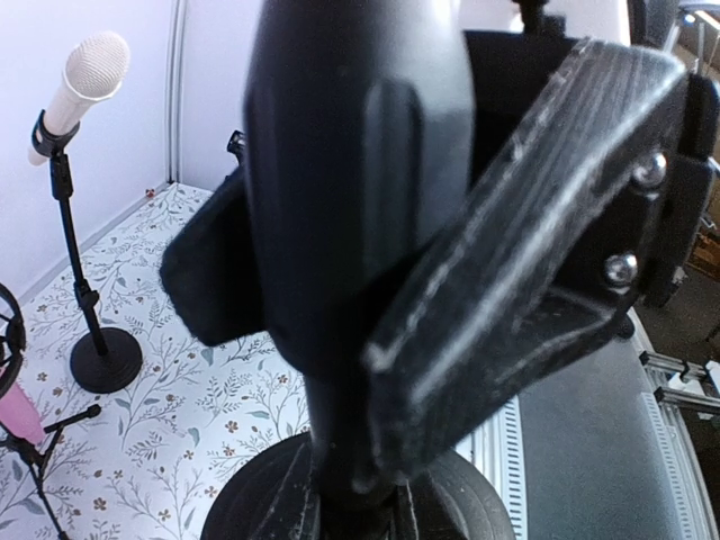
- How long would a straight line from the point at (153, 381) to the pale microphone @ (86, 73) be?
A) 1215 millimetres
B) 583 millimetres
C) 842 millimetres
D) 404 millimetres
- D)
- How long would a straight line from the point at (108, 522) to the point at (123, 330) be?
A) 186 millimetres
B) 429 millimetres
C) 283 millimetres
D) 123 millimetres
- C)
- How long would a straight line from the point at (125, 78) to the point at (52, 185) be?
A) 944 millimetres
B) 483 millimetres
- B)
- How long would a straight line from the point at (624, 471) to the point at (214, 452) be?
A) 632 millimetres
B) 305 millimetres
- A)
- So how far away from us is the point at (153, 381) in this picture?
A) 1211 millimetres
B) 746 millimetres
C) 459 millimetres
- C)
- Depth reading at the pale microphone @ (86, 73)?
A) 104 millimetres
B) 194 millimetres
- B)
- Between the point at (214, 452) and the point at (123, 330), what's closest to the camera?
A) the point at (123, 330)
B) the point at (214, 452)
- B)
